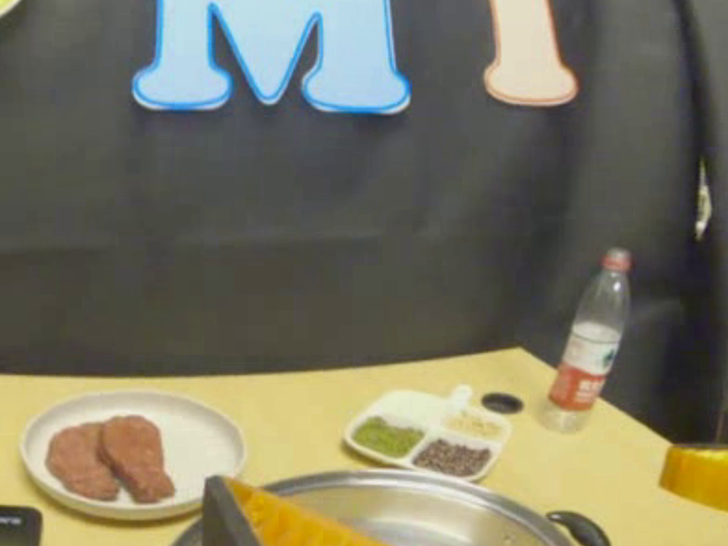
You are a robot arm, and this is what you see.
[request] At what distance from the camera does the point at (x=333, y=543) appear, in mm?
[reply] 133 mm.
[request] Please identify which of the steel pot @ (x=467, y=526) and the point at (x=513, y=12) is nearest the camera.
[reply] The steel pot @ (x=467, y=526).
[request] Work out how far the plate @ (x=197, y=437) is from the camera's viewpoint. In mm, please.
[reply] 575 mm.
[request] Report the depth value at the point at (x=30, y=286). In mm, please.
[reply] 653 mm.
[request] is the point at (x=550, y=36) closer than 2000 mm to the camera
[reply] Yep.
[request] how far away is the point at (x=166, y=231) from the camera in this shot
In mm, please.
[reply] 709 mm.
[request] For this image, is the point at (x=153, y=409) less than 800 mm away from the camera?
[reply] Yep.
[request] How far from the camera would you say the point at (x=41, y=192) is, in mm?
[reply] 621 mm.
